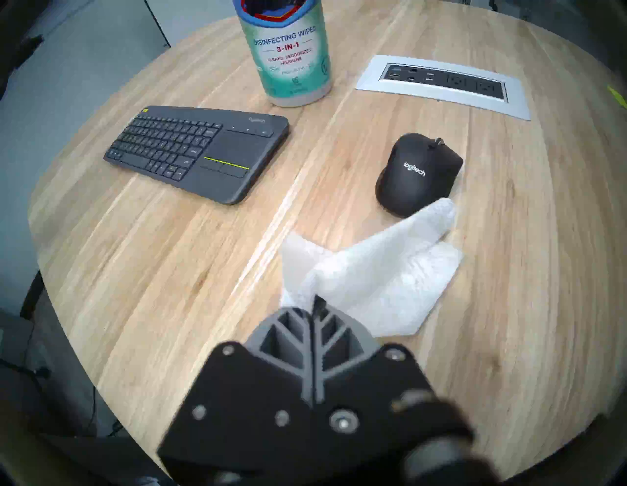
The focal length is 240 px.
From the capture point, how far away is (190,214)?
0.274 metres

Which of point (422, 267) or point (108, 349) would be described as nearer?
point (422, 267)

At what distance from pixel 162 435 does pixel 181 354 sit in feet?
0.238

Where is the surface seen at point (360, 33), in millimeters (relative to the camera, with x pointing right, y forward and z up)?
(106, 444, 430)

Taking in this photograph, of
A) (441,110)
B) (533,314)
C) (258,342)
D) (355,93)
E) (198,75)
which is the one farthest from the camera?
(198,75)

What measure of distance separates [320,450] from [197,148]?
1.132 ft

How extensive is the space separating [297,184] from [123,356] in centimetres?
25.4

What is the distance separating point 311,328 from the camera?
0.093 metres

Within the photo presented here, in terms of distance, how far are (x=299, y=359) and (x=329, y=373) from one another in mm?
14

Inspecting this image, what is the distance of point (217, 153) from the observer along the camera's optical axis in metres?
0.292

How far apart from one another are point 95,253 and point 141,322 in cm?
14.9

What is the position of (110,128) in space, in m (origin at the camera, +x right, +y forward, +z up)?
(-0.461, 0.467, 0.249)

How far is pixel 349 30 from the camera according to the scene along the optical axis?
0.459 m

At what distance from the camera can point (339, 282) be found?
140 millimetres

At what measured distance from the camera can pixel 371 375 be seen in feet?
0.201

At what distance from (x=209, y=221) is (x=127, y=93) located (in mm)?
642

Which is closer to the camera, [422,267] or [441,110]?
[422,267]

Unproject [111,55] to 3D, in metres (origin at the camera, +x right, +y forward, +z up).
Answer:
(-1.438, 1.297, 1.307)

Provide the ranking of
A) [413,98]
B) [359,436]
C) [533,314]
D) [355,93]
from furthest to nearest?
[355,93]
[413,98]
[533,314]
[359,436]

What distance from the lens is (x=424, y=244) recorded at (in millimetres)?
188

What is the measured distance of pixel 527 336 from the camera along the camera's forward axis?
0.151m

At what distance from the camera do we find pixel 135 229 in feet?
0.924

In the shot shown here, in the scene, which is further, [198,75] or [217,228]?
[198,75]
